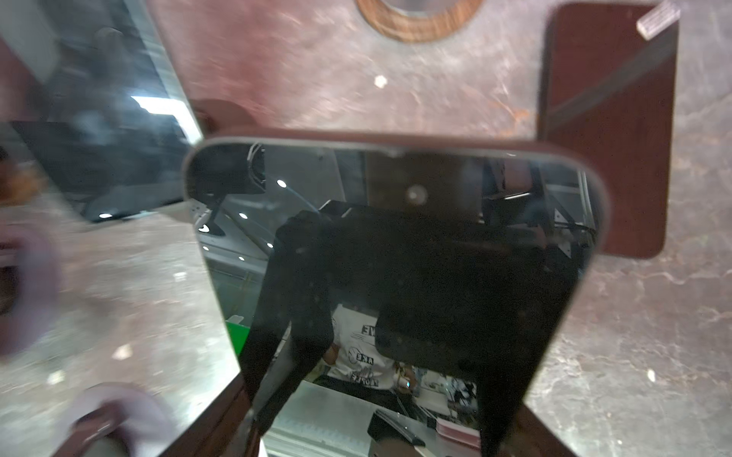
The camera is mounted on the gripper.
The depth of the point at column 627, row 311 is 152 millimetres.
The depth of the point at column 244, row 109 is 179 millimetres.
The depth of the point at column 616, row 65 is 157 millimetres.
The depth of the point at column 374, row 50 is 177 millimetres.
